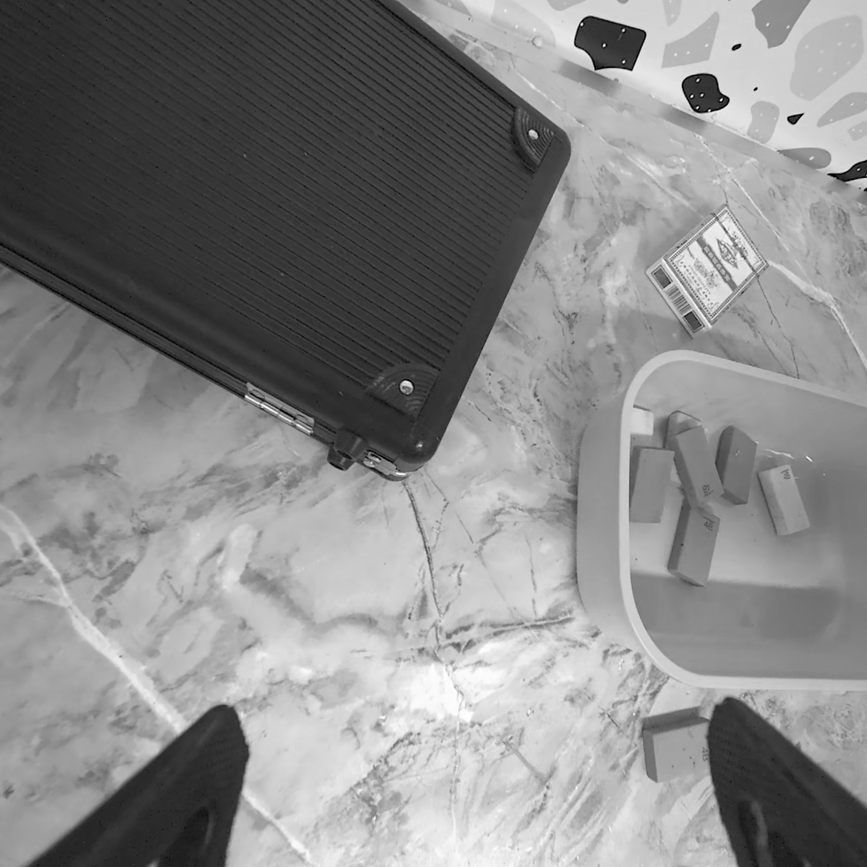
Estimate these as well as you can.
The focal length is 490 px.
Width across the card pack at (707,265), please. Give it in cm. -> 5.6 centimeters
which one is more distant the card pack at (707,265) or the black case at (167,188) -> The card pack
